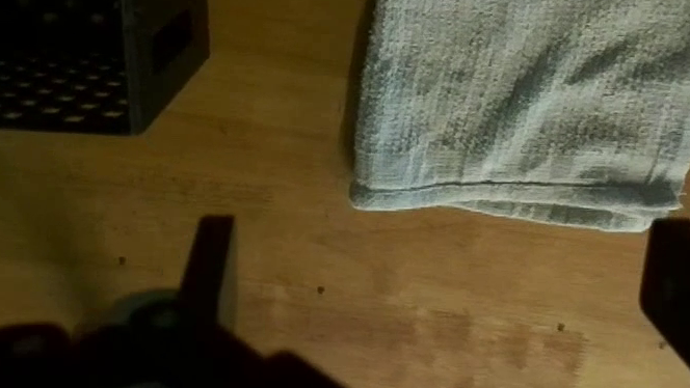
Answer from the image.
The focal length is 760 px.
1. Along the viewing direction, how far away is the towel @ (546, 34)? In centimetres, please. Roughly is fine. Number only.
43
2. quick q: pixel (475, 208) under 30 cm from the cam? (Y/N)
N
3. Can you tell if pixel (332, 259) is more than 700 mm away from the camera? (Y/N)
N
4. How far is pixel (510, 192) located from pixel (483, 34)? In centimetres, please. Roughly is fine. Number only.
10
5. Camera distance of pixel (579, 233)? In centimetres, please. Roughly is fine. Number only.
49
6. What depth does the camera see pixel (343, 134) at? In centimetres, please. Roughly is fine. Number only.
48
